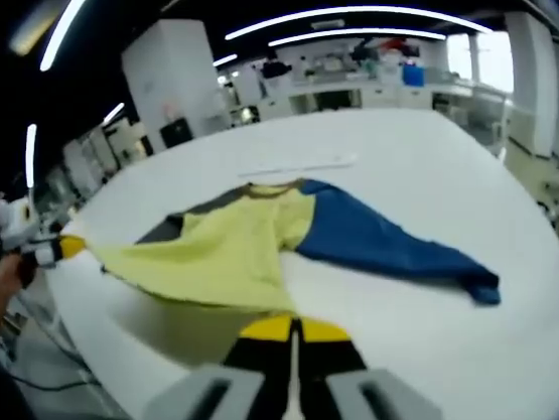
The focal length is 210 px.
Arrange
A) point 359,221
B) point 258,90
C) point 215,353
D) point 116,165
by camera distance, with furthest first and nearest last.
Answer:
1. point 116,165
2. point 258,90
3. point 359,221
4. point 215,353

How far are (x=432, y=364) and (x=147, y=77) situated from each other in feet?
11.311

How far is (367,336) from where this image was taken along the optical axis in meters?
0.171

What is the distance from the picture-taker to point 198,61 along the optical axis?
239.0cm

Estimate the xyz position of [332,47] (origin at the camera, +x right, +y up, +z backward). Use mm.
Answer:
(1480, 4823, -4749)

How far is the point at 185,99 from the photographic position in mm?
2287

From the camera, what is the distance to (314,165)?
1.627ft

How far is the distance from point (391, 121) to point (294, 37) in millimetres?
6373

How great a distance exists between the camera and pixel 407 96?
1.697 m

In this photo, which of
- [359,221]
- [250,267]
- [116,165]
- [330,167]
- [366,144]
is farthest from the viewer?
[116,165]

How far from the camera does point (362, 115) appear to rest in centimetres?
80.7

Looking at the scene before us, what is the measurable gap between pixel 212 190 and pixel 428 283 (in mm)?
508

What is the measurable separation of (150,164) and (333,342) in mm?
1412

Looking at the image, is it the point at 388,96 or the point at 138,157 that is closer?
the point at 388,96

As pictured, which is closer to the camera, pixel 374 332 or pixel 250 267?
pixel 374 332

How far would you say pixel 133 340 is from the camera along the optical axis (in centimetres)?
21.7

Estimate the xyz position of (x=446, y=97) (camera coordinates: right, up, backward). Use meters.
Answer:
(2.345, 1.666, -1.991)

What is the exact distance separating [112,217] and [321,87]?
2.407 meters

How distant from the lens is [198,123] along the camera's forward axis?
2534mm

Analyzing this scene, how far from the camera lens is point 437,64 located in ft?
11.430

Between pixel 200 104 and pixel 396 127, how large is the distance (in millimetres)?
2706

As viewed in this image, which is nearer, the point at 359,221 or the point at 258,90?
the point at 359,221

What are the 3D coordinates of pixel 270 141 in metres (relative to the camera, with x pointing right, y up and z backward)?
(-0.035, 0.251, -0.747)
